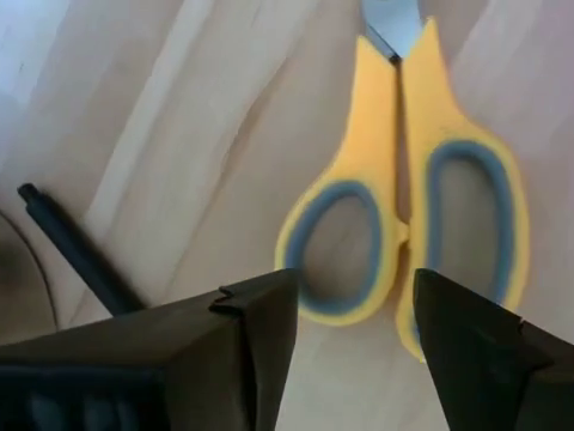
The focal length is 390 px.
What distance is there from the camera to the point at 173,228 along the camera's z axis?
14.3cm

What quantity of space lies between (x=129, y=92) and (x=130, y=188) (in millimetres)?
36

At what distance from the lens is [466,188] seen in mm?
110

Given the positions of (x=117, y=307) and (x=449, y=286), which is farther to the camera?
(x=117, y=307)

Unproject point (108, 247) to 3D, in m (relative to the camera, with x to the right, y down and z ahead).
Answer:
(-0.068, 0.012, 0.151)

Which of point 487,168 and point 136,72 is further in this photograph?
point 136,72

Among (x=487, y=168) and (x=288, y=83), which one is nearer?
(x=487, y=168)

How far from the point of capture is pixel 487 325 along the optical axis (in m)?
0.07

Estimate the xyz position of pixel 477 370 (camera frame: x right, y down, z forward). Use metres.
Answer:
(0.036, 0.030, 0.071)

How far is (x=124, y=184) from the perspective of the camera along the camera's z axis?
149 millimetres

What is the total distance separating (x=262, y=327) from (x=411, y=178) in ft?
0.22

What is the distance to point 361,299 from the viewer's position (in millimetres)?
118

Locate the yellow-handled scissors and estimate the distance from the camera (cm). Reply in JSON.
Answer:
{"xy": [402, 205], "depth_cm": 11.4}

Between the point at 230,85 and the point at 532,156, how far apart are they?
9.9 centimetres

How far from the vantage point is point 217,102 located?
0.14 metres

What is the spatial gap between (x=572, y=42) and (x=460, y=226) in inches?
2.37

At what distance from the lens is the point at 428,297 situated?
3.64 inches

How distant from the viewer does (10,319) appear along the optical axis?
145 millimetres
